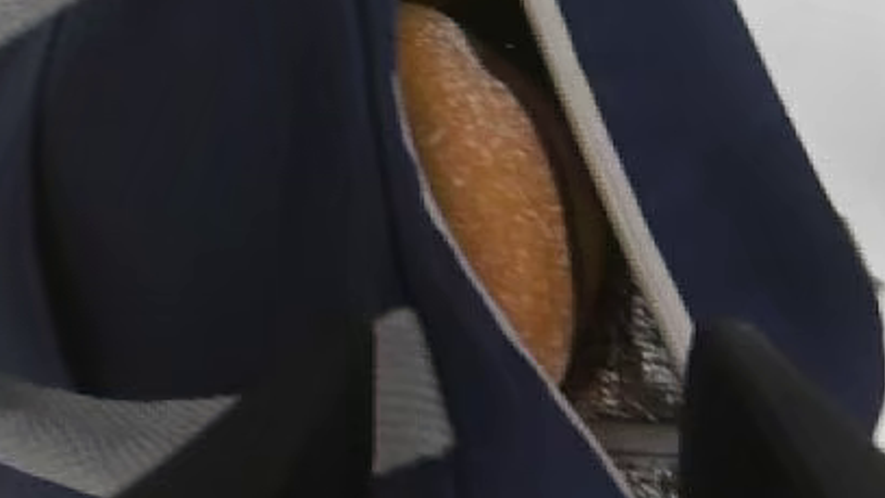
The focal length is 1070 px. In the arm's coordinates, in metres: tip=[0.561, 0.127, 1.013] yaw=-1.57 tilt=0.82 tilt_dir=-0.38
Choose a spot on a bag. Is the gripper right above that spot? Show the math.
Bag: at (281, 462)
Where the gripper would land: (439, 449)
Error right in the image ~ -0.033 m
Error up in the image ~ -0.008 m
Image right, in the arm's axes = (cos(yaw), sin(yaw)) = (cos(-1.57), sin(-1.57)) = (0.001, -1.000)
Image up, in the arm's axes = (-sin(yaw), cos(yaw)) = (1.000, 0.001)
Move = error right * image right + error up * image up = -0.033 * (0.001, -1.000) + (-0.008) * (1.000, 0.001) = (-0.008, 0.033) m
Target = tip + move = (0.561, 0.127) + (-0.008, 0.033) = (0.553, 0.160) m
Length of the move = sqrt((-0.008)**2 + 0.033**2) = 0.034 m
Lined up (within 0.02 m)? 0.034 >= 0.02, so no
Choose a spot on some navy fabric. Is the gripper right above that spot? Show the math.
Navy fabric: at (753, 240)
Where the gripper would land: (439, 449)
Error right in the image ~ 0.082 m
Error up in the image ~ 0.051 m
Image right, in the arm's axes = (cos(yaw), sin(yaw)) = (cos(-1.57), sin(-1.57)) = (0.001, -1.000)
Image up, in the arm's axes = (-sin(yaw), cos(yaw)) = (1.000, 0.001)
Move = error right * image right + error up * image up = 0.082 * (0.001, -1.000) + 0.051 * (1.000, 0.001) = (0.051, -0.082) m
Target = tip + move = (0.561, 0.127) + (0.051, -0.082) = (0.612, 0.045) m
Length of the move = sqrt(0.051**2 + (-0.082)**2) = 0.097 m
Lined up (within 0.02 m)? 0.097 >= 0.02, so no
